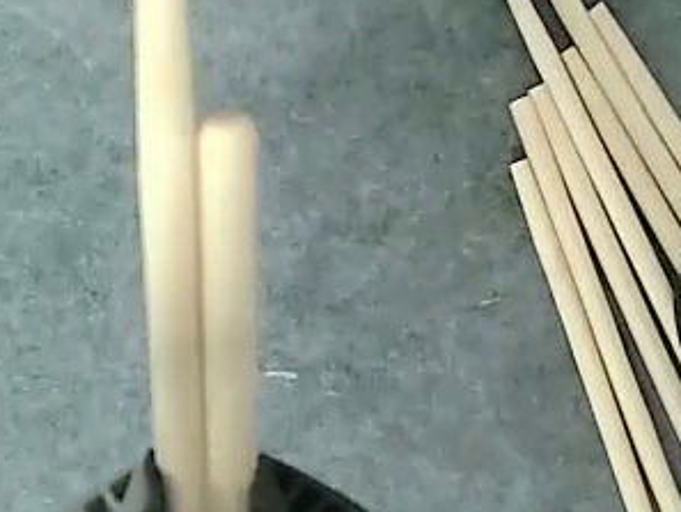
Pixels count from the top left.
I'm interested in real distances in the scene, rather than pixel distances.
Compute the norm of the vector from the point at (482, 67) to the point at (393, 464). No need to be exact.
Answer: 0.10 m
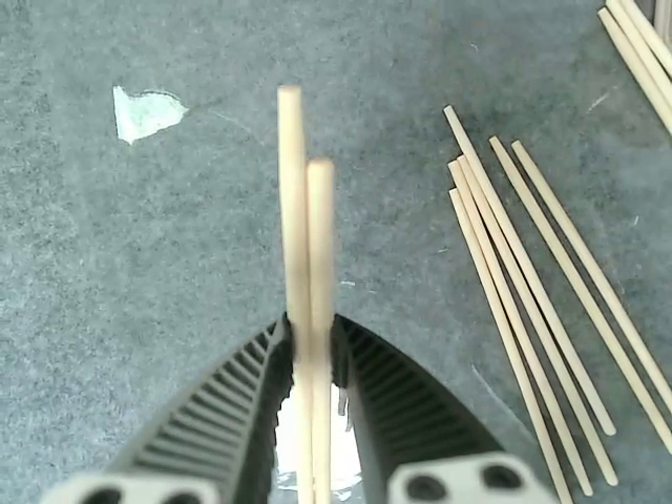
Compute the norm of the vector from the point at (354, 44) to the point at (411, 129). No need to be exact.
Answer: 0.05 m
